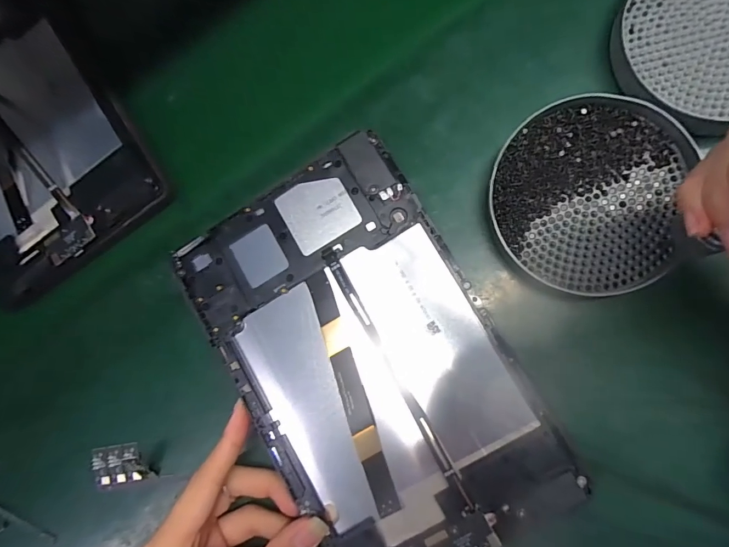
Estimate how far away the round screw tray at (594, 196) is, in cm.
24.2
